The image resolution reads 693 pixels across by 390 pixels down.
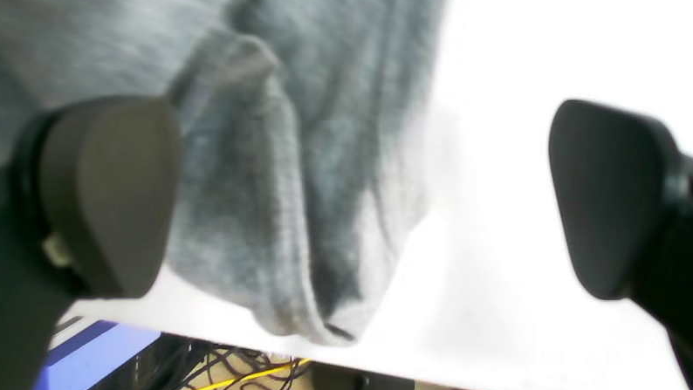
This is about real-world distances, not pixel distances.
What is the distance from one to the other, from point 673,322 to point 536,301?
10.9cm

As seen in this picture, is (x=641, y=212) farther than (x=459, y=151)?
No

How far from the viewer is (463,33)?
155mm

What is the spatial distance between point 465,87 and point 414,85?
0.019 metres

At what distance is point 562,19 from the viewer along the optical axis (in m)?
0.149

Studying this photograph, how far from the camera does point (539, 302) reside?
0.170m

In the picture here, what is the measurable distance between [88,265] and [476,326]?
14.0 cm

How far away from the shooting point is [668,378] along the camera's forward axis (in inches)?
6.55

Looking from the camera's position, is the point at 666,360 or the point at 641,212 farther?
the point at 666,360

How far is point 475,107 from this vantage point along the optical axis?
0.159 metres

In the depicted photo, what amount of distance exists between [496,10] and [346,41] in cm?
5.0

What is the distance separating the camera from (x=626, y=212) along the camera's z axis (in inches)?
2.71

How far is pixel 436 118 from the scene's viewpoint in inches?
6.39

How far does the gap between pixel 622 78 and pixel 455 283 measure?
0.089 metres

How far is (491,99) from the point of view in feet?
0.516

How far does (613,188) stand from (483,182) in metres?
0.092

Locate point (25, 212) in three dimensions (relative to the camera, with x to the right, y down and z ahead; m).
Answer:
(-0.042, 0.002, 0.064)

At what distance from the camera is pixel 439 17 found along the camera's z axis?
0.491ft

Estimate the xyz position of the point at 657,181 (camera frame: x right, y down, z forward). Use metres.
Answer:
(0.041, -0.002, 0.063)

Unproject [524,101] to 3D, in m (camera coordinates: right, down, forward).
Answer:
(0.059, -0.031, 0.156)
